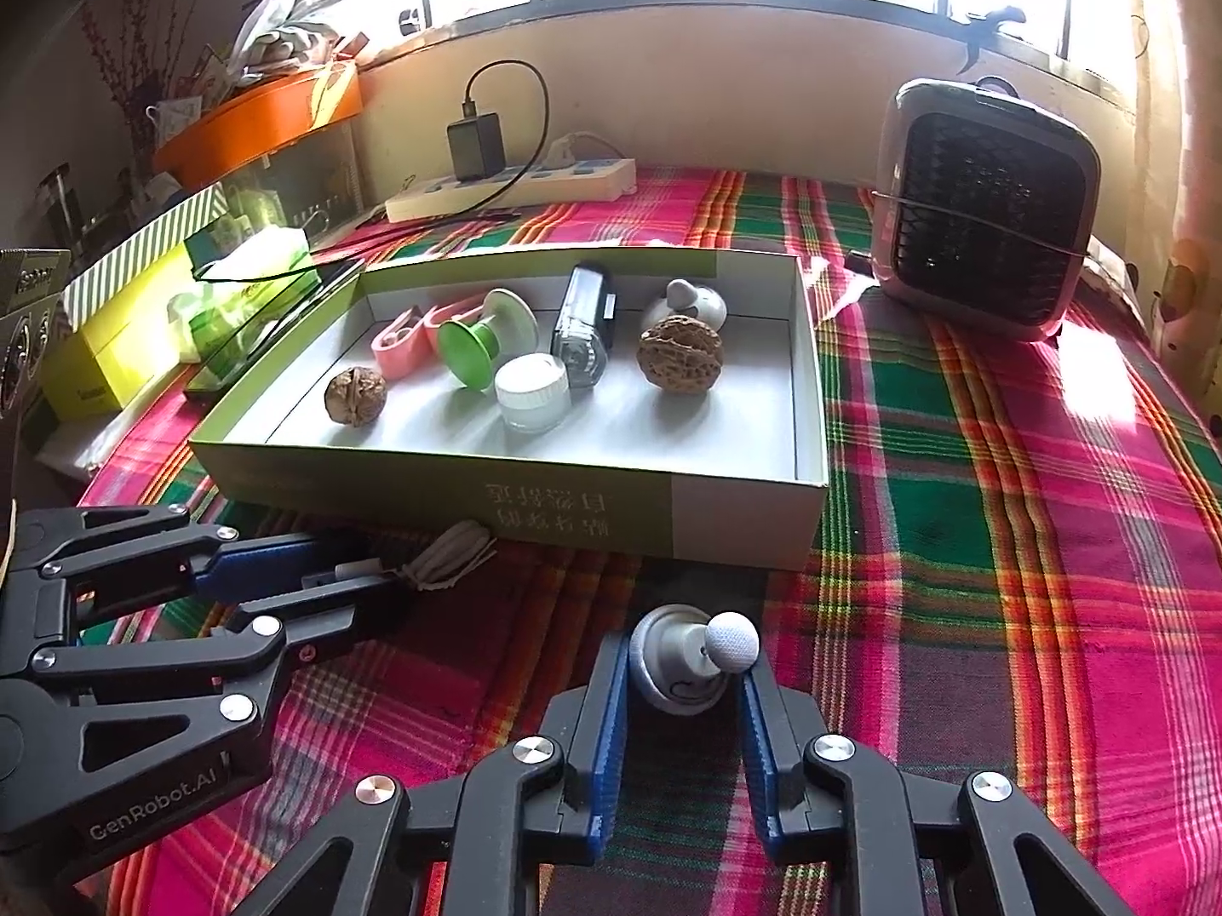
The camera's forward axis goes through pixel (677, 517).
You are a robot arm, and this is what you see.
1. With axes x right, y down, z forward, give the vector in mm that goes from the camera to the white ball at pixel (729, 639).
(11, 24, 102)
